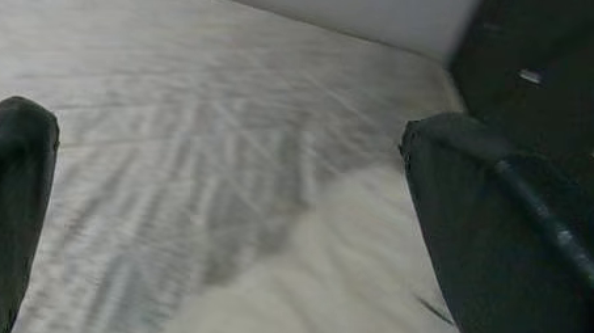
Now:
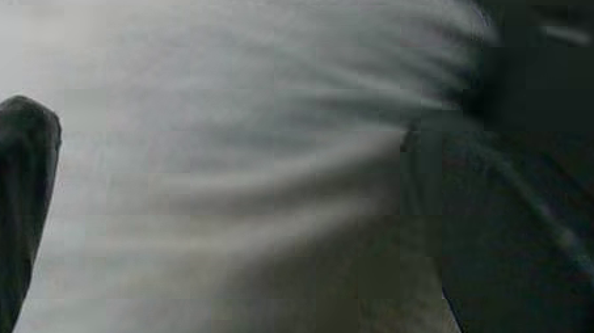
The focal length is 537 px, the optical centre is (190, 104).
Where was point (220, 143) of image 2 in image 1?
out of view
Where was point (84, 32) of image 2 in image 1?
out of view
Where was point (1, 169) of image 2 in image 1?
on the gripper
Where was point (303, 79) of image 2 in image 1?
out of view
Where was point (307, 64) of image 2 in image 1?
out of view
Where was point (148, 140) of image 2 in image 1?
out of view
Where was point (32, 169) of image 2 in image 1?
on the gripper
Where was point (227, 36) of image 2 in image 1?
out of view
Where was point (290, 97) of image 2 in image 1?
out of view
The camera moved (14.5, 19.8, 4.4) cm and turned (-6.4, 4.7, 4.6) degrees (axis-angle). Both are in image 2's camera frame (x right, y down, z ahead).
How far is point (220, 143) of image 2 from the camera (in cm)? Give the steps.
Same point in image 1: out of view, so can't triangulate
Depth ≈ 25.7 cm
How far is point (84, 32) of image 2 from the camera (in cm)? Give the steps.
Same point in image 1: out of view, so can't triangulate
Depth ≈ 29.5 cm
